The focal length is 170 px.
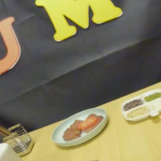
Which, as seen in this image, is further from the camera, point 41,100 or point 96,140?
point 41,100

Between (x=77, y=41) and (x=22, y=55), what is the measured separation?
301mm

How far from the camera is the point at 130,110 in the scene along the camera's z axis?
1.756 feet

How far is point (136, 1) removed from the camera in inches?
30.11

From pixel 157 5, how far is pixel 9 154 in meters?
0.918

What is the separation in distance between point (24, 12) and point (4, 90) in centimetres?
50.2

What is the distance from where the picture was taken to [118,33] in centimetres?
81.4

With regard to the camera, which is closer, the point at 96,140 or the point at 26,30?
the point at 96,140

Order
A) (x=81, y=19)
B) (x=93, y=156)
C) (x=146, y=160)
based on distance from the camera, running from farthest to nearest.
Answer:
(x=81, y=19) > (x=93, y=156) > (x=146, y=160)

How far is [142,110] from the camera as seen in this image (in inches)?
19.79

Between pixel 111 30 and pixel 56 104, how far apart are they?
1.687 feet

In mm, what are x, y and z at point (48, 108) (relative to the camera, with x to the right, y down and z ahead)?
(-173, 168, 913)

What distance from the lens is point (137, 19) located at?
2.578ft

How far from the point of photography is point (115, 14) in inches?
31.55

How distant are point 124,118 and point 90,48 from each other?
0.450m

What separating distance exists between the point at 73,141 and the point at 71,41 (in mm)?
569

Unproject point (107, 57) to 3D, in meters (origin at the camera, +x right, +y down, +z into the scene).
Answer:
(0.126, -0.132, 0.839)

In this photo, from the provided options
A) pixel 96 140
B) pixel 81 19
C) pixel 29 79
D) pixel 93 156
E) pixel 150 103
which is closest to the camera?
pixel 93 156

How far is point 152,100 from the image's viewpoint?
54.2 cm

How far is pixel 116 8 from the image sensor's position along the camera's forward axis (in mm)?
795

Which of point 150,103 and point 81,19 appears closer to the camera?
point 150,103

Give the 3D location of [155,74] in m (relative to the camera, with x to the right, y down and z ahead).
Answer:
(0.376, -0.043, 0.824)

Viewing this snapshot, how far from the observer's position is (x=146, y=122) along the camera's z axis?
17.74 inches
